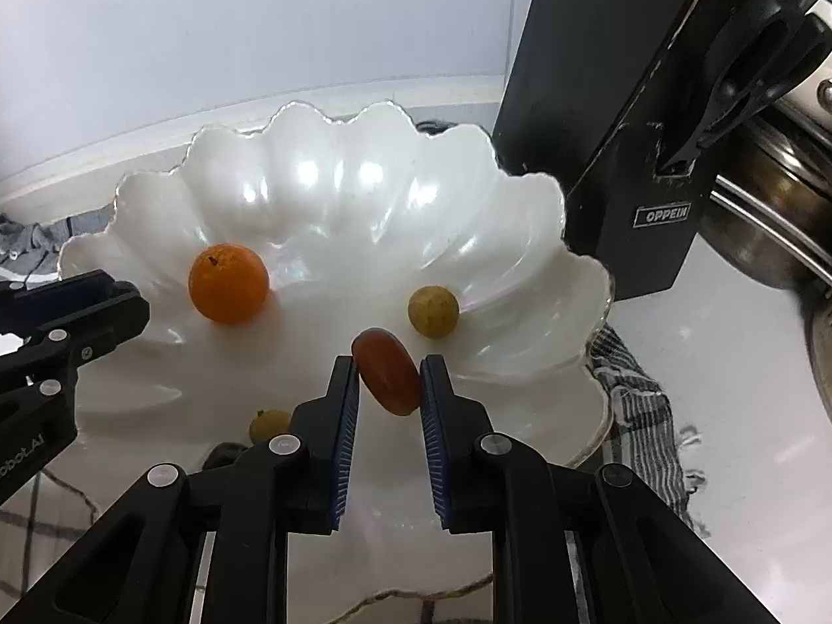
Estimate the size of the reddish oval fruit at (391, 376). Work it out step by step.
Actual size: about 3.0 cm
Edges: (362, 331), (414, 410)
Apparent size = sqrt((414 - 362)^2 + (410 - 331)^2) = 95 px
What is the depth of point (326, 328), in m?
0.221
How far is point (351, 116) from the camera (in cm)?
30.0
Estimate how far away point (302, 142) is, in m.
0.263
